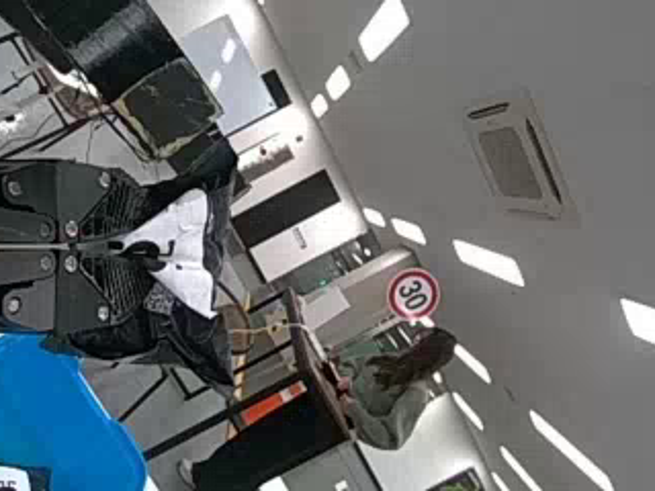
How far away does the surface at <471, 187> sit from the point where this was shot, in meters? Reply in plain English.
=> The depth of the surface at <471, 187> is 3.894 meters.
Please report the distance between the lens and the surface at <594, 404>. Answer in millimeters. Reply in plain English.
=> The camera sees the surface at <594, 404> at a depth of 3752 millimeters.
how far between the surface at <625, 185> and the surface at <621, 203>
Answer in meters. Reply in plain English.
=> Measured in 3D, the distance from the surface at <625, 185> to the surface at <621, 203> is 0.129 meters.
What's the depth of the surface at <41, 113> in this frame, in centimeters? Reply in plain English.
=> The surface at <41, 113> is at a depth of 201.2 centimeters.
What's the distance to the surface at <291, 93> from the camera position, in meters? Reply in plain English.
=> The camera is separated from the surface at <291, 93> by 6.838 meters.
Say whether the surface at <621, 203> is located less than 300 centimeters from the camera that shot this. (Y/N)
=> Y.
